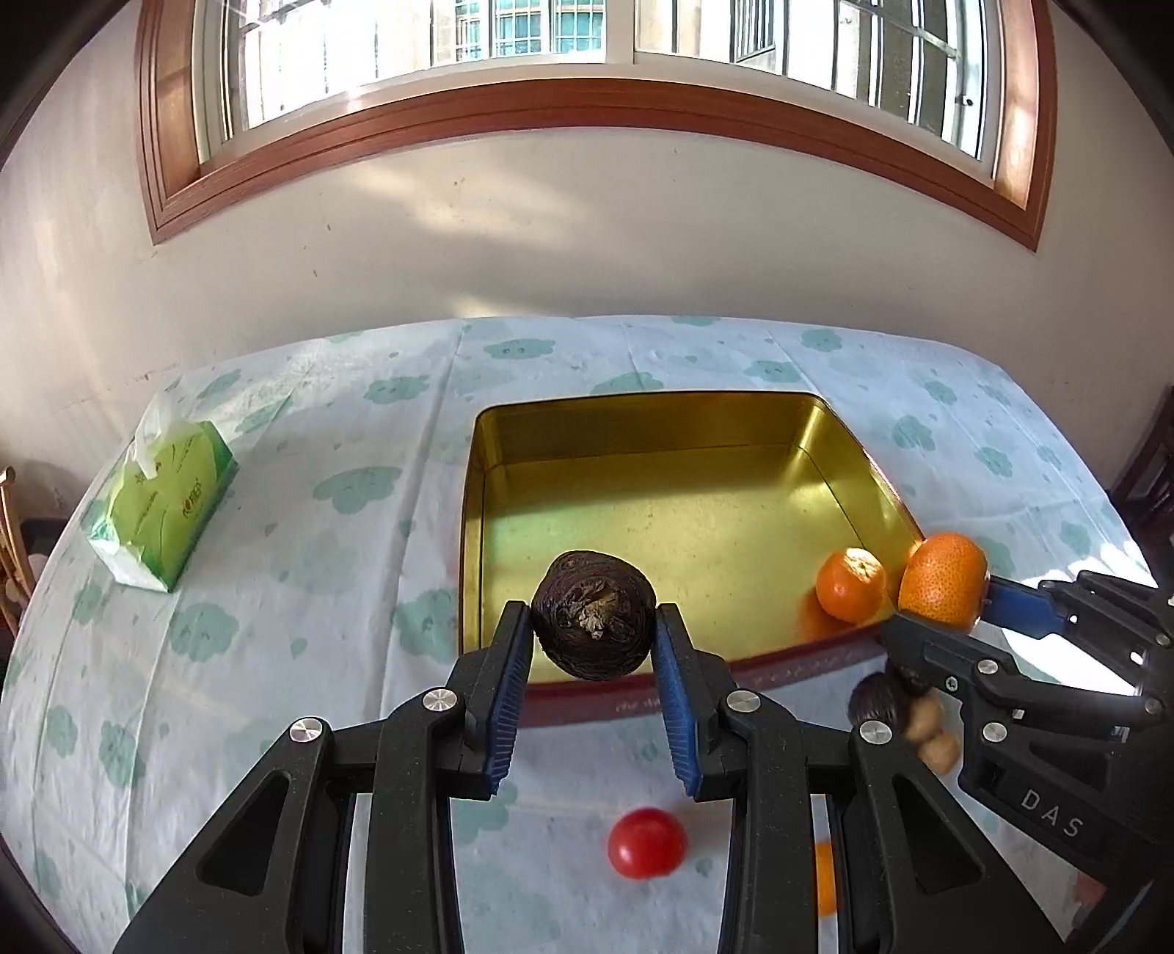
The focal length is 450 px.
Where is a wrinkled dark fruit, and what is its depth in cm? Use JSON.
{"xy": [593, 607], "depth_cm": 11.0}
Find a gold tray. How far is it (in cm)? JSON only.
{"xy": [727, 494], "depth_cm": 28.5}
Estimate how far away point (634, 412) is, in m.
0.284
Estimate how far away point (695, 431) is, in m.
0.302
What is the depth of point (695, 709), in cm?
7.7
